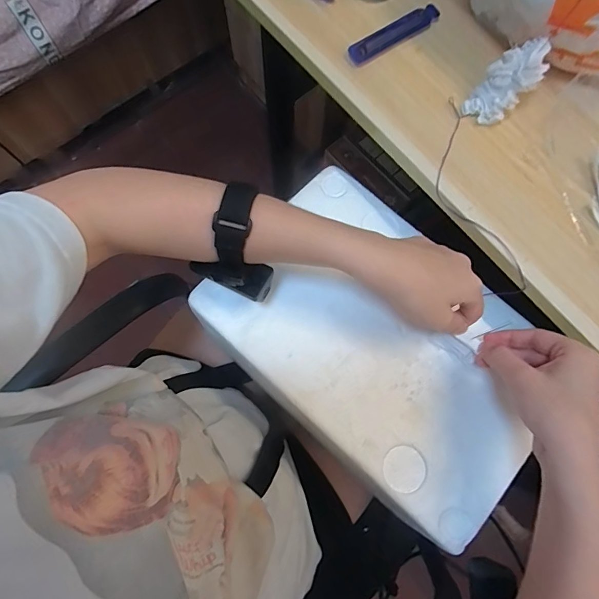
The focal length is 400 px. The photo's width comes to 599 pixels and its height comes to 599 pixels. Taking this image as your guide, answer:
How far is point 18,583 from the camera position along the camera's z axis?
0.172 metres

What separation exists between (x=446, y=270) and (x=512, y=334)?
99 mm

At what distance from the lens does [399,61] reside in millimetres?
387

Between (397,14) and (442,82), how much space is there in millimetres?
85

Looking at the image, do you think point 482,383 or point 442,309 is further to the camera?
point 482,383

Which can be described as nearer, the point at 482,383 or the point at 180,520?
the point at 180,520

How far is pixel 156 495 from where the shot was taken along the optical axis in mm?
278

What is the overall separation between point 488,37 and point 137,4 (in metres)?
0.829

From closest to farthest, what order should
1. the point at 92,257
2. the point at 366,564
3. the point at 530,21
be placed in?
the point at 92,257 < the point at 530,21 < the point at 366,564

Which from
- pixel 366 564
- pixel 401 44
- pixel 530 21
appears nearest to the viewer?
pixel 530 21

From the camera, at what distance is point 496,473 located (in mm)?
361

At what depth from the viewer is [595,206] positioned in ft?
1.165

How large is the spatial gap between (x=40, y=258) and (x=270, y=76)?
0.550 metres

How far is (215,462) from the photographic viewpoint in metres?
0.351

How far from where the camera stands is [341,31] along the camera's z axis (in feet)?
1.291

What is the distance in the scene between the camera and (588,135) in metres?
0.365

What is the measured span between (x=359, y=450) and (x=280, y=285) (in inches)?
6.67

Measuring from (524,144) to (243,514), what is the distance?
420mm

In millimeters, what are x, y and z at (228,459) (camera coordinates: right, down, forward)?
(-71, 161, 399)

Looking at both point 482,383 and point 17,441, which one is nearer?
point 17,441

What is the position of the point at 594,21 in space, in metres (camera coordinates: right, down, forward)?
(0.233, -0.219, 0.313)

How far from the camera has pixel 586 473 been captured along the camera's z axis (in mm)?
259

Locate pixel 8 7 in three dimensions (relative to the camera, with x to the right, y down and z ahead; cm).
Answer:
(-55.5, -55.7, 75.7)
